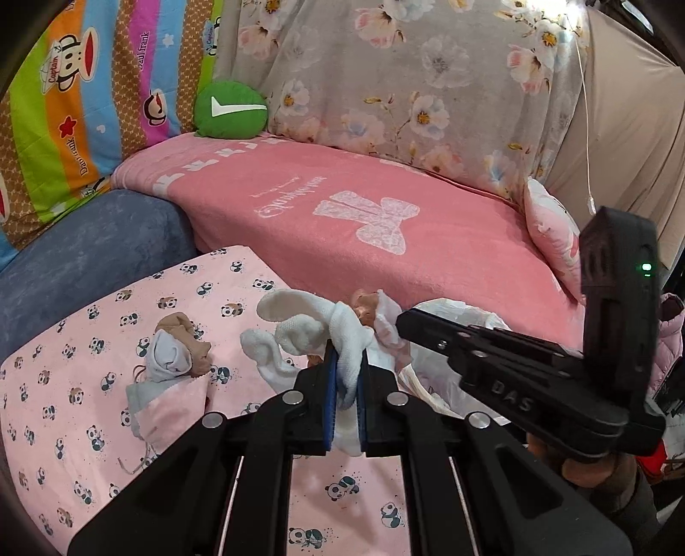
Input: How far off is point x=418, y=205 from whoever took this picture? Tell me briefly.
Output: Maybe 699 mm.
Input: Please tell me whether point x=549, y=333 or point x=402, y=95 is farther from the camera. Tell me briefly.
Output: point x=402, y=95
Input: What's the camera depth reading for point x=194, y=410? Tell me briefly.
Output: Maybe 220 mm.
